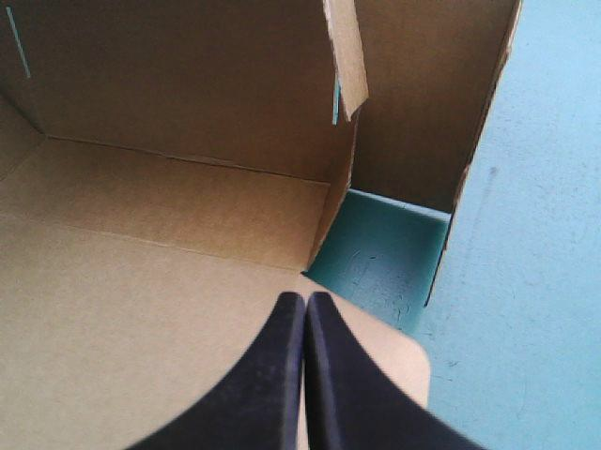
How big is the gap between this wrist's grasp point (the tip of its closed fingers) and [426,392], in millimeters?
204

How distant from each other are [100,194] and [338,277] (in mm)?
208

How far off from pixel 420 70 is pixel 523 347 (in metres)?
0.194

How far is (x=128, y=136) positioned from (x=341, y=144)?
18.8 cm

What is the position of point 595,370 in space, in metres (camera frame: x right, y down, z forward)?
(0.191, 0.108, 0.300)

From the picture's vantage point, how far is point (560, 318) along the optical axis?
32.3 cm

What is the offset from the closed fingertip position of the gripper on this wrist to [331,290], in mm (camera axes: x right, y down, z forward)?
(22, 31, 215)

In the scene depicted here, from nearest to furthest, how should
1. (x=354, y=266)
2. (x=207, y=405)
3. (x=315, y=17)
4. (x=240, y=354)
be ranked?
(x=207, y=405)
(x=315, y=17)
(x=240, y=354)
(x=354, y=266)

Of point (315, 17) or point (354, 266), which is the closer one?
point (315, 17)

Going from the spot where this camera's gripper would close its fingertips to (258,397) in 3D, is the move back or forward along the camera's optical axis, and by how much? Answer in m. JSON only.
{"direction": "back", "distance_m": 0.050}

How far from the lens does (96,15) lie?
0.992 feet

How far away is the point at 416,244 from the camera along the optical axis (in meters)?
0.362

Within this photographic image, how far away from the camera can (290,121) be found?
1.108 feet

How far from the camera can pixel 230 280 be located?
0.338 m

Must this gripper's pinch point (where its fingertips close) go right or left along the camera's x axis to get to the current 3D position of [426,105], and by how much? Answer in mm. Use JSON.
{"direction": "right", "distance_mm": 76}

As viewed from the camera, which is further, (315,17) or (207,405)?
(315,17)

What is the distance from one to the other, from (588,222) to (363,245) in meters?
0.182

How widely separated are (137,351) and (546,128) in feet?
1.326

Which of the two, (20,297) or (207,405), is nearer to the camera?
(207,405)

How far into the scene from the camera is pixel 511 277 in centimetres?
34.4

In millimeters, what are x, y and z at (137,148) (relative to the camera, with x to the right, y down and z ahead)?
(-143, -49, 413)

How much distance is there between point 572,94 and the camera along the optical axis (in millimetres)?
478

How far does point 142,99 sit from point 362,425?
339mm

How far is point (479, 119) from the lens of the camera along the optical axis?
0.270m

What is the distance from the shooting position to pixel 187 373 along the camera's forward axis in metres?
0.293

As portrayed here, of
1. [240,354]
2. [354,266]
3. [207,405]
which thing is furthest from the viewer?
[354,266]

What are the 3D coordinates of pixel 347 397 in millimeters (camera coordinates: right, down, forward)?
(8, 31, 74)
